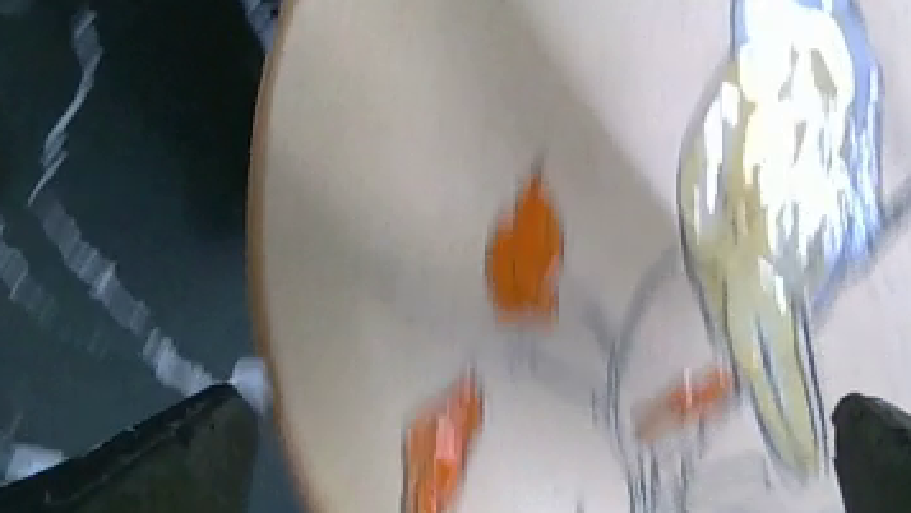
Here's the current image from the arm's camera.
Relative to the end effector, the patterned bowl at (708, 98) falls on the right.
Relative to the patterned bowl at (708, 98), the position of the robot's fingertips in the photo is lower.
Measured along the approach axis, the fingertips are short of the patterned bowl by 2 in.
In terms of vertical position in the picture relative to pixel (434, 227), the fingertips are further down.
